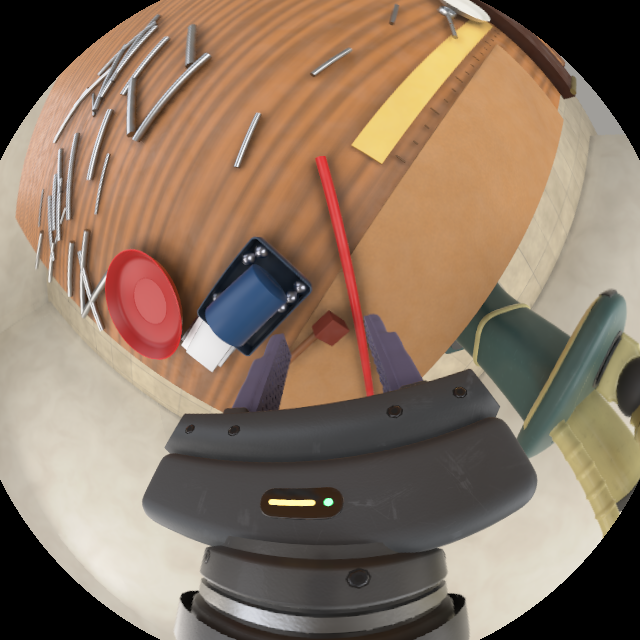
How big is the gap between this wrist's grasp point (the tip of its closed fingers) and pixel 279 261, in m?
0.24

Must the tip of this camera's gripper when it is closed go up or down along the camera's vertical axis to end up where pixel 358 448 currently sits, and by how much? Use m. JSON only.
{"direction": "down", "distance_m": 0.020}

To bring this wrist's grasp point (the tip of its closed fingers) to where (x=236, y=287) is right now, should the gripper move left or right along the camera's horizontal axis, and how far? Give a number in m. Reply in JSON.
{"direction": "left", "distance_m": 0.127}

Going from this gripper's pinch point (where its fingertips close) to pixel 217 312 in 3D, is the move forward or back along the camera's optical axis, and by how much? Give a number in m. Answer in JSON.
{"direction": "forward", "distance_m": 0.149}

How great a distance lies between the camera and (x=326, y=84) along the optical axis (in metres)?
0.21

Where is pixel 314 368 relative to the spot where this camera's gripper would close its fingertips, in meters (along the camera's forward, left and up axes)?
(0.293, 0.016, -0.090)

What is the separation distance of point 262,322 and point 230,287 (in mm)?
74

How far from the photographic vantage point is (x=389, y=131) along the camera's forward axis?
24.9 cm

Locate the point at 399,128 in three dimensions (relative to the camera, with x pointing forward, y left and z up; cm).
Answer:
(24.5, -13.5, 32.4)

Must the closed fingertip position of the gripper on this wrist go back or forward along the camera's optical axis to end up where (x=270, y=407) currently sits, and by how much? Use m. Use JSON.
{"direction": "back", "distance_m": 0.052}

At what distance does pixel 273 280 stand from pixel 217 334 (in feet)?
0.42

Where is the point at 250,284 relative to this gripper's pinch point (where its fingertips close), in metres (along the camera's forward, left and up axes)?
(0.139, 0.102, 0.062)

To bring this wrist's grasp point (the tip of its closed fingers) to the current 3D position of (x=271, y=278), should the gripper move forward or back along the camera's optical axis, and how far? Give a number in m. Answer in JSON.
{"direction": "forward", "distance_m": 0.195}

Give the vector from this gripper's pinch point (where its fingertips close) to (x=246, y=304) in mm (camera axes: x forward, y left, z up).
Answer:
(143, 109, 34)

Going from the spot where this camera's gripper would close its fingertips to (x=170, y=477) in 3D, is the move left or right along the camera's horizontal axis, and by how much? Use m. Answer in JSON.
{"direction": "left", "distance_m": 0.050}

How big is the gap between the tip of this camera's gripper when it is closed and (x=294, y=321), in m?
0.26

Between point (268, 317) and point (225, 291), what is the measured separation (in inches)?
3.14

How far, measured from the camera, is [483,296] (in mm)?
366

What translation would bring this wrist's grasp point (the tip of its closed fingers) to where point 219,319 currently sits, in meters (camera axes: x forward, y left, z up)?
(0.148, 0.155, 0.013)

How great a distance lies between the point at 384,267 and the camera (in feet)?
1.16
